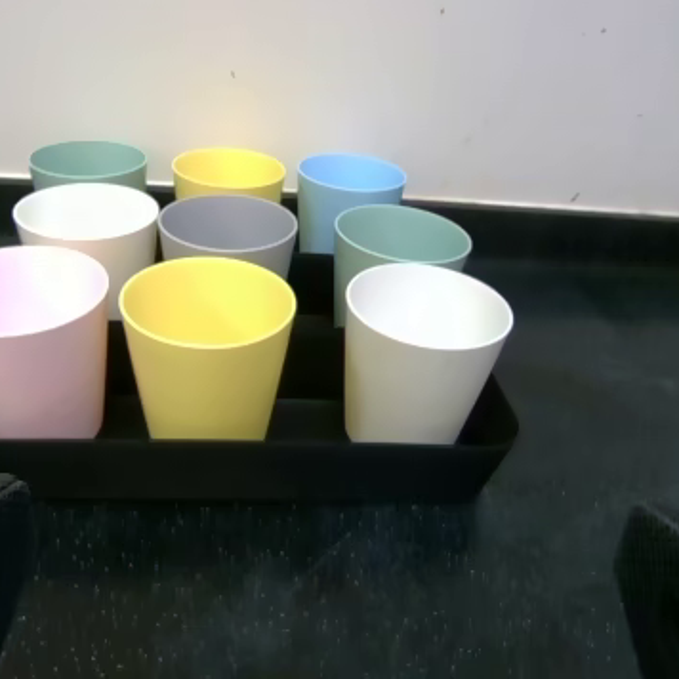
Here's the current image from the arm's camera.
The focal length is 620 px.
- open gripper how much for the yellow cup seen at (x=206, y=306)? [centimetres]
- 6.9 cm.
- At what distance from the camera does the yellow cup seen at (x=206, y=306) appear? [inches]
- 12.7 in.
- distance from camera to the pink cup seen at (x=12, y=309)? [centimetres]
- 30.3 cm.
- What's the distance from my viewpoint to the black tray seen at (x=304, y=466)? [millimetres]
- 289 mm.
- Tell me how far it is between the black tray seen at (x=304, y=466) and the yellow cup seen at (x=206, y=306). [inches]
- 3.8 in.
